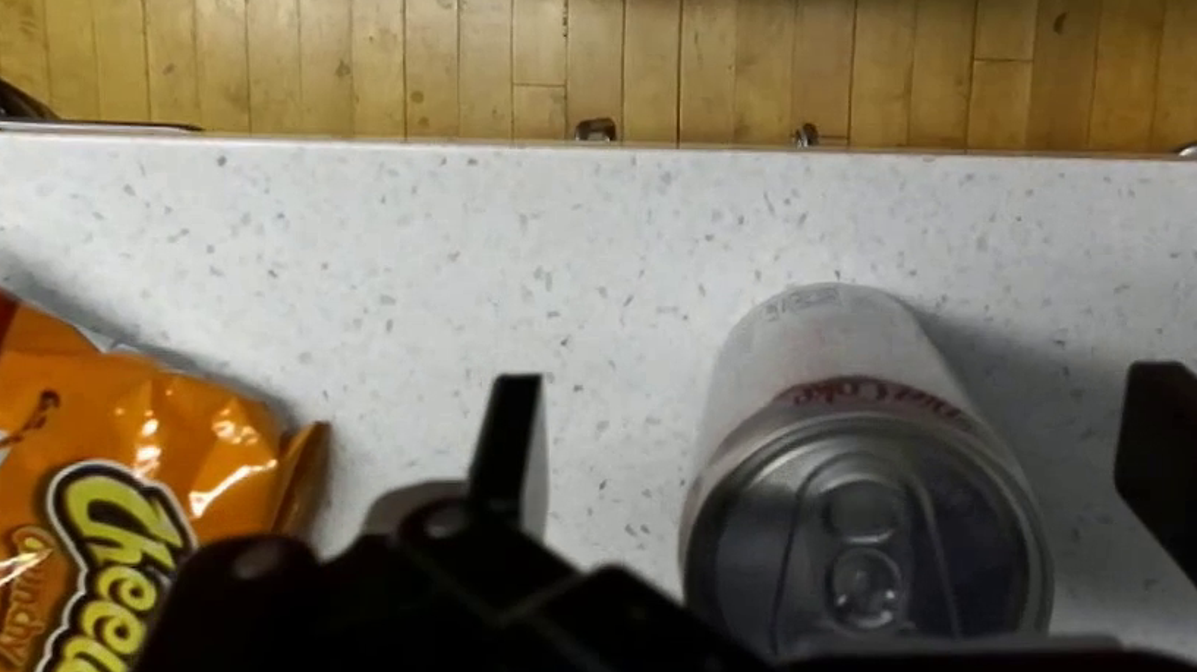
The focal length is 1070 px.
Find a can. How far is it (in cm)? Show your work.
Pixel: (860, 519)
Opposite edges: (694, 482), (1007, 448)
Size in the image = √((1007 - 694)² + (482 - 448)²) = 315 px
Actual size ≈ 4.7 cm
Distance from the camera = focal length × actual size / size in the image = 1070 × 4.7 / 315 = 16.0 cm
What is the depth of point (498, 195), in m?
0.263
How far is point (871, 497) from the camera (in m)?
0.157
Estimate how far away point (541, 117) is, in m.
1.163
